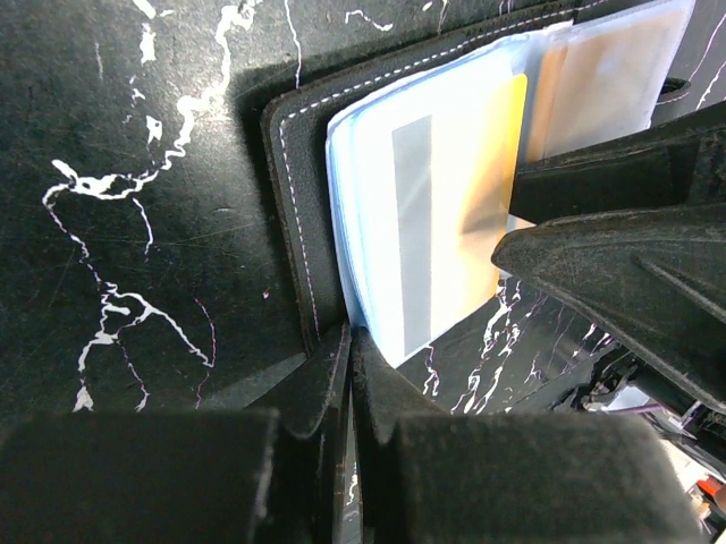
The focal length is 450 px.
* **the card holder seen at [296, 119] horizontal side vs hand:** left
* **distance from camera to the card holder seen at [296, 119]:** 0.095 metres
